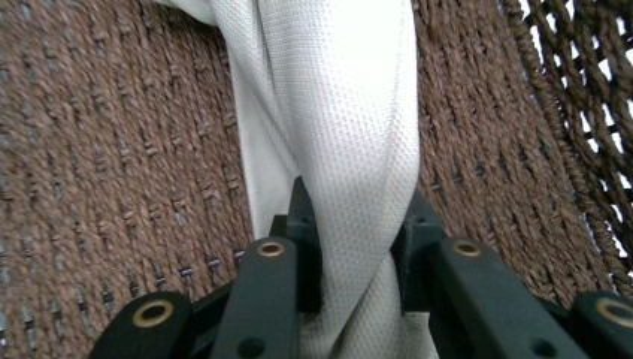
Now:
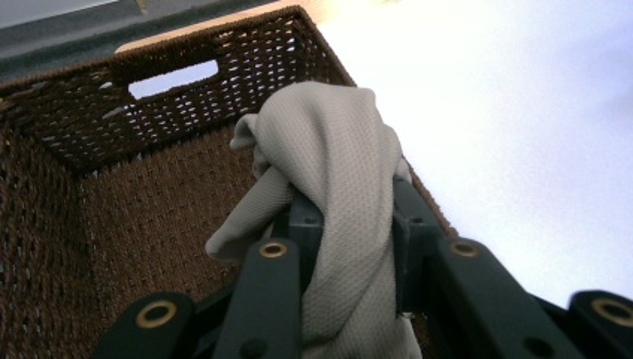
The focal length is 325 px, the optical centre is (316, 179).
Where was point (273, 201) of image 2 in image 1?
moved
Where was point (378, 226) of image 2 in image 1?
moved
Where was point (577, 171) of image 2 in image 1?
out of view
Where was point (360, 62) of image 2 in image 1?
out of view
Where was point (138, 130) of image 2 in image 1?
out of view
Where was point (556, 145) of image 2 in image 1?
out of view
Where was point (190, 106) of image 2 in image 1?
out of view
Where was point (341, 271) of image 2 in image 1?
moved
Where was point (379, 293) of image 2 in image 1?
moved
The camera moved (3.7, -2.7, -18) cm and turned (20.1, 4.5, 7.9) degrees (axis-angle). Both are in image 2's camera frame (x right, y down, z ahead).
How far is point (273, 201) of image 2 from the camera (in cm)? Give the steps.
Same point in image 1: it moved, so can't triangulate
Depth by eye ≈ 10.2 cm
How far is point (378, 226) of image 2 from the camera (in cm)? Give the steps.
Same point in image 1: it moved, so can't triangulate
Depth by eye ≈ 8.1 cm
